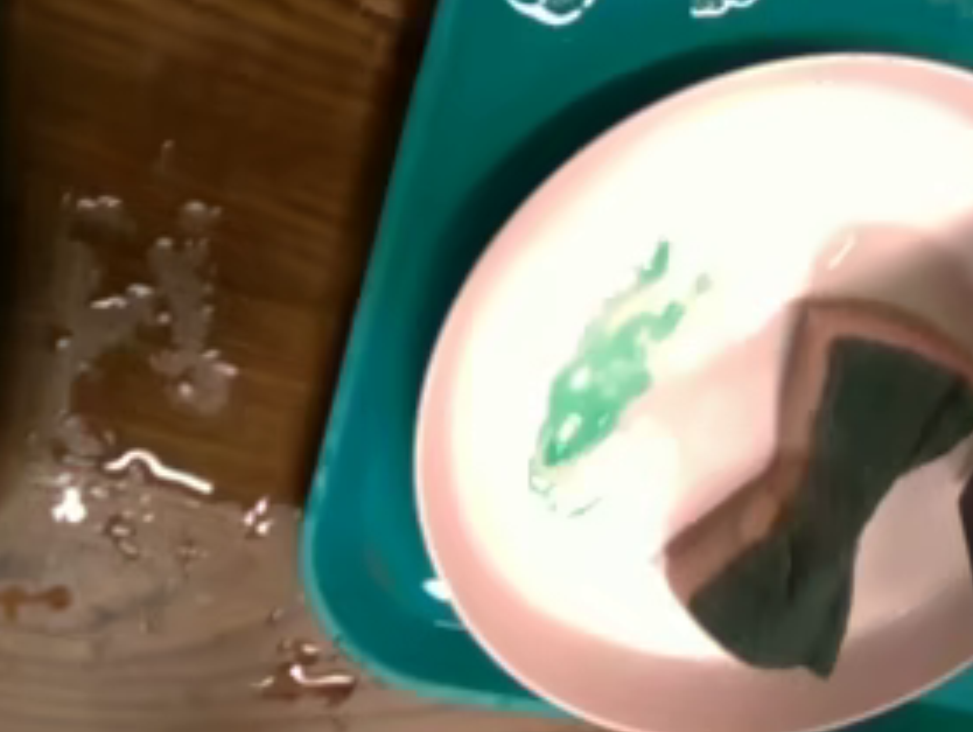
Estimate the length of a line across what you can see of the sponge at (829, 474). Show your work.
Actual span ≈ 9.4 cm
Edge pixels: (729, 654), (915, 320)
Span in pixels = √((915 − 729)² + (654 − 320)²) = 382 px
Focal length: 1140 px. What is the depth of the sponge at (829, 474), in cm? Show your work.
Depth = focal length × actual span / span in pixels = 1140 × 9.4 / 382 = 28.1 cm
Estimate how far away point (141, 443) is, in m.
0.271
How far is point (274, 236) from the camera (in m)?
0.253
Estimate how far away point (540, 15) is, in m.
0.236
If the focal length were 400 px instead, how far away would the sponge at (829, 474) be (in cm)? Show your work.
Depth = focal length × actual span / span in pixels = 400 × 9.4 / 382 = 9.8 cm
